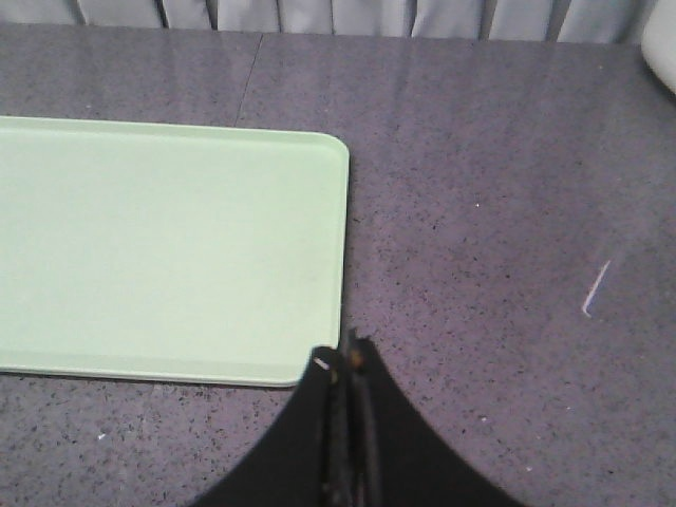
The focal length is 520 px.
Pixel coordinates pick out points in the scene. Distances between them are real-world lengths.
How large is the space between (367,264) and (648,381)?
19.6 cm

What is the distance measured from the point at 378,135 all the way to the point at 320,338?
0.246m

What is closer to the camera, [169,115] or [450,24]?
[169,115]

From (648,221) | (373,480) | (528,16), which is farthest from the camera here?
(528,16)

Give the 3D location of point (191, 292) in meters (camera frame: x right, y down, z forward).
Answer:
(-0.101, 0.036, 0.367)

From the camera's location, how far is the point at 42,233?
39.9cm

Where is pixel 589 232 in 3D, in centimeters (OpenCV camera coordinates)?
(20.5, -0.7, 42.0)

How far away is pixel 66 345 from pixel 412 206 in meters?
0.276

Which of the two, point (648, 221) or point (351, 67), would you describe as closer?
point (648, 221)

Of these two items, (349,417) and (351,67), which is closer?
(349,417)

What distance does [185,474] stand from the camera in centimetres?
28.3

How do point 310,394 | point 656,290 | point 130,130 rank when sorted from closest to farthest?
point 310,394 < point 656,290 < point 130,130

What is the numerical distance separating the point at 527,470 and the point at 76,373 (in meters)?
0.268

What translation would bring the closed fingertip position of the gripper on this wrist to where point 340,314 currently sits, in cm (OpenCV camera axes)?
(0.1, 1.7, 23.0)

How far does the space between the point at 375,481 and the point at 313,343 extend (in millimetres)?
276

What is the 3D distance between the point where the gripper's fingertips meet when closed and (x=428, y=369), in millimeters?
227

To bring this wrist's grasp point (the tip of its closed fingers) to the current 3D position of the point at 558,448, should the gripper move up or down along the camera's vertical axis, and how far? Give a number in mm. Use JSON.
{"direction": "down", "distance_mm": 85}

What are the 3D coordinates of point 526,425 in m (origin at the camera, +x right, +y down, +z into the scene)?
(0.112, 0.107, 0.306)

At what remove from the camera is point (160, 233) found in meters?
0.405

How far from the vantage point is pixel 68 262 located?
0.382m

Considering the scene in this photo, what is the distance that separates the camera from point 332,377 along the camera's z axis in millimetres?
96

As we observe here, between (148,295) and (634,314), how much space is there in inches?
13.31

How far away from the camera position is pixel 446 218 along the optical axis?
0.431m

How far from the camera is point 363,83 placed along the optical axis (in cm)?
58.4

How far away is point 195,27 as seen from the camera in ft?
2.237

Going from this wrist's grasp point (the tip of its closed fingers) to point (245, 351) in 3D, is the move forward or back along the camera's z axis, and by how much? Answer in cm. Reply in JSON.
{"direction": "forward", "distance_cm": 21.8}

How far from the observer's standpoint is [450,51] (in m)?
0.645
